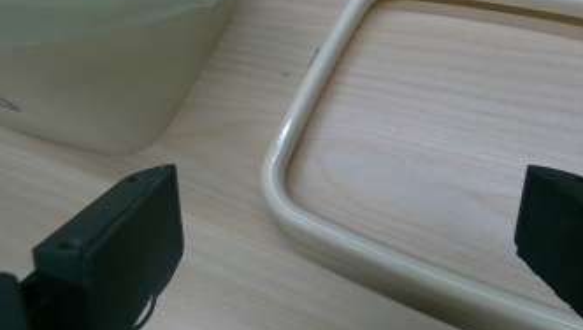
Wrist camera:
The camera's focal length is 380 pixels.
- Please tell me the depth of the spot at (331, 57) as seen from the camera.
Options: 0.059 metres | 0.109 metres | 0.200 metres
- 0.200 metres
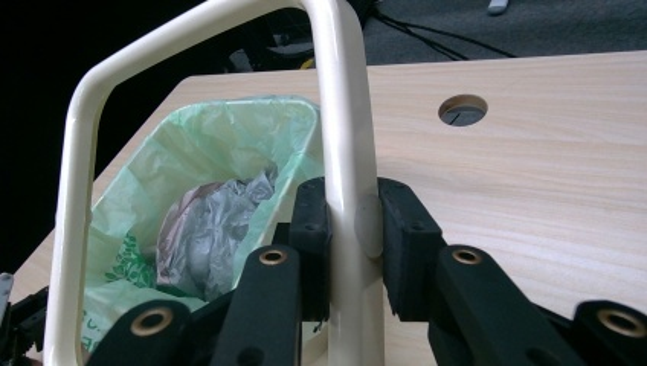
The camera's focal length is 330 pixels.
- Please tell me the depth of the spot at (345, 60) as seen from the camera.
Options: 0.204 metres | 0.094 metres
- 0.094 metres
